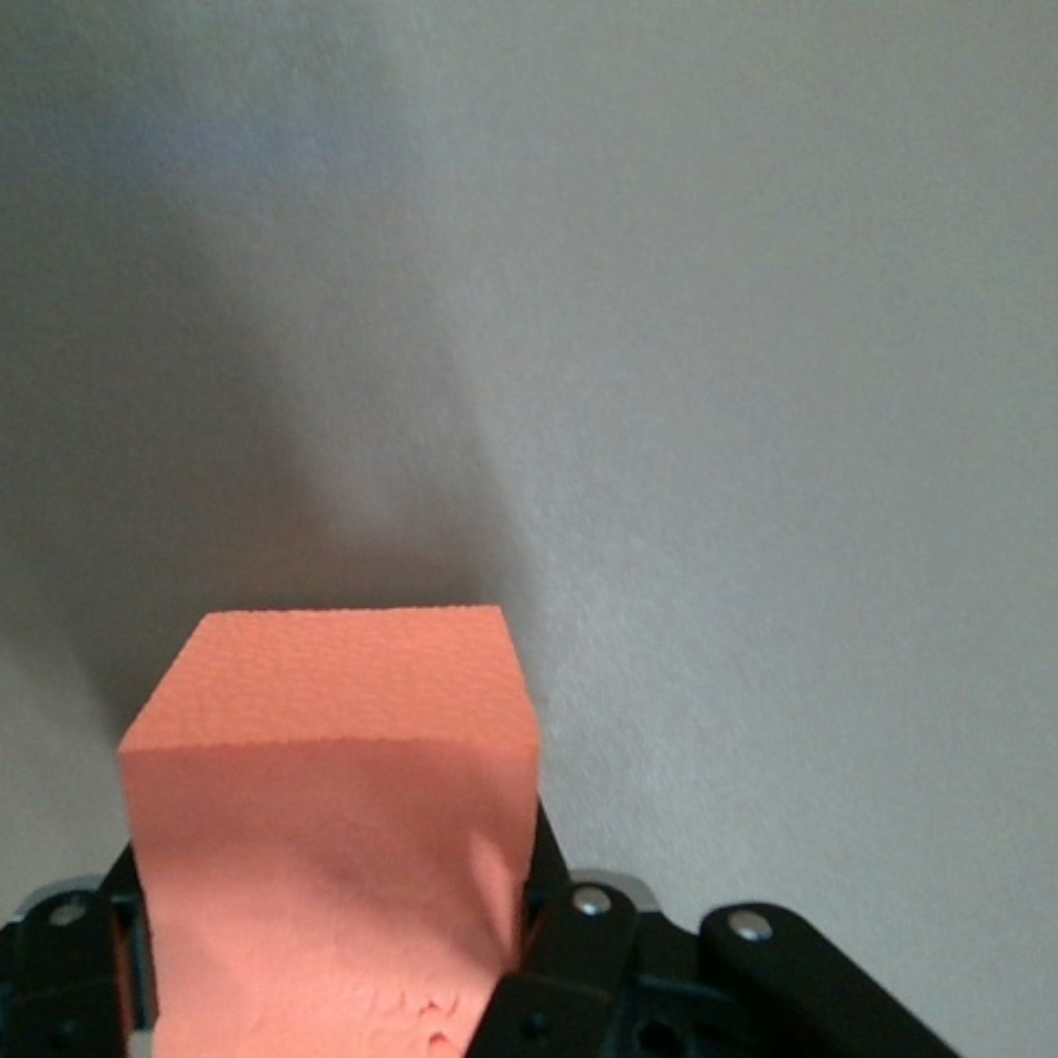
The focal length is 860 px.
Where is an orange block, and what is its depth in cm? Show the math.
Location: (327, 765)
Edge pixels: (133, 840), (532, 829)
Size in the image = sqrt((532 - 133)**2 + (840 - 829)**2) = 399 px
Real size ~ 5.5 cm
Distance = focal length * real size / size in the image = 860 * 5.5 / 399 = 11.9 cm
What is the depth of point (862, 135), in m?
0.157
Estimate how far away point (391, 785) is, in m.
0.118
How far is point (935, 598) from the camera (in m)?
0.178
